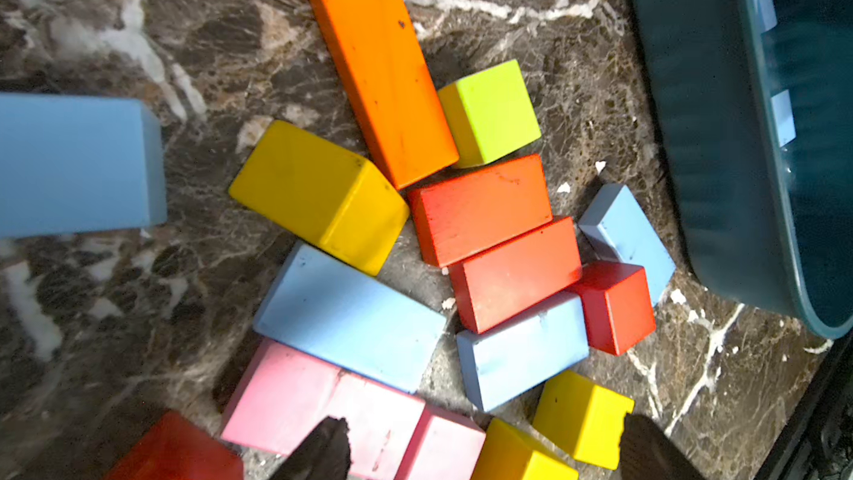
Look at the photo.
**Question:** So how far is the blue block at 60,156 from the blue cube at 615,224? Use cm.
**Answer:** 19.8

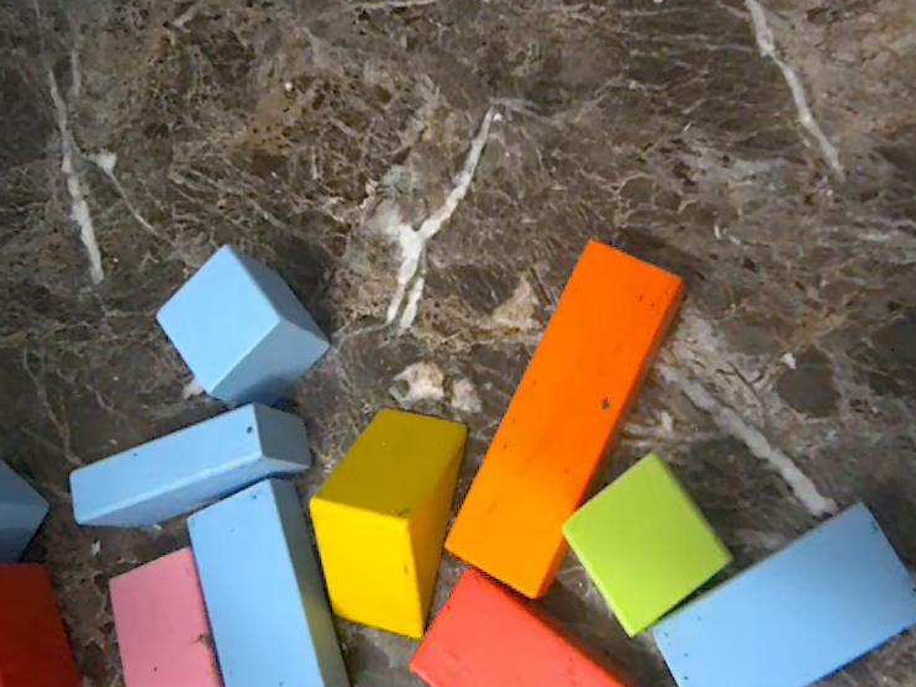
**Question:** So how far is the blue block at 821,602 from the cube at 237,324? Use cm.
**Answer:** 16.9

